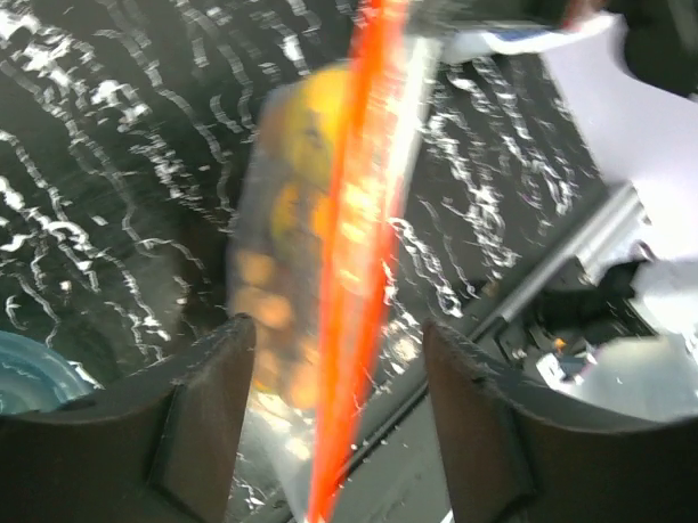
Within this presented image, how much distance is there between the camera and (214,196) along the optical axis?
1.376ft

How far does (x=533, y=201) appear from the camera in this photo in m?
0.62

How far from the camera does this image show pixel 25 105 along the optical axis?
0.36 m

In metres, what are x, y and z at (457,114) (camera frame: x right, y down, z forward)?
(0.141, -0.191, 0.577)

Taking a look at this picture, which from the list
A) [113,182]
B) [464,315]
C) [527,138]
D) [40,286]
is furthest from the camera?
[527,138]

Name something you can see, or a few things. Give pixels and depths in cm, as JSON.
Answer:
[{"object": "strip", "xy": [356, 239], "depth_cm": 19.4}]

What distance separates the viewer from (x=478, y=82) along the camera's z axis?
60.2cm

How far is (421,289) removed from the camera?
51.6 cm

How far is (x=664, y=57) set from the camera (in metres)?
0.27

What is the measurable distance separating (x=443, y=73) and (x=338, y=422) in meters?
0.51

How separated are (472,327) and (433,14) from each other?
418mm

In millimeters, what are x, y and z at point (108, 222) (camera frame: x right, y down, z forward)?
(-204, -33, 375)

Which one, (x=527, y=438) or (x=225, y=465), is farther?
(x=225, y=465)

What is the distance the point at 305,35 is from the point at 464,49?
189 millimetres

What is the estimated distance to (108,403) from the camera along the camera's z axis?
0.243 feet

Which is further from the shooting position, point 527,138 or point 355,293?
point 527,138

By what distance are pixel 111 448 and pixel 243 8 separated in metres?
0.49

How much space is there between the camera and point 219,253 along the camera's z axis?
415 mm
